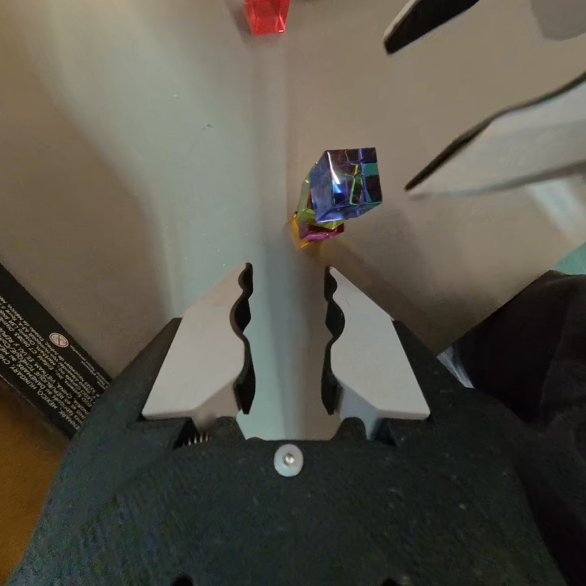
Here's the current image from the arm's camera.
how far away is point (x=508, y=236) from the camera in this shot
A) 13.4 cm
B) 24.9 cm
B

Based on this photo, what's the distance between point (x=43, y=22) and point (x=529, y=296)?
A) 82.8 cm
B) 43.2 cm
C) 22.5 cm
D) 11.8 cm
B

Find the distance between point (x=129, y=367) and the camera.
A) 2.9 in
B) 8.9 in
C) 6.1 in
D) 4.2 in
A

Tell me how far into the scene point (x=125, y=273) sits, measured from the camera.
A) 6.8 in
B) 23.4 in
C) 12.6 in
A

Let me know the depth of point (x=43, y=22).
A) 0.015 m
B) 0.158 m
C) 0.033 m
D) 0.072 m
B

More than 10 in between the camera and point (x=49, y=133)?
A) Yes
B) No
B

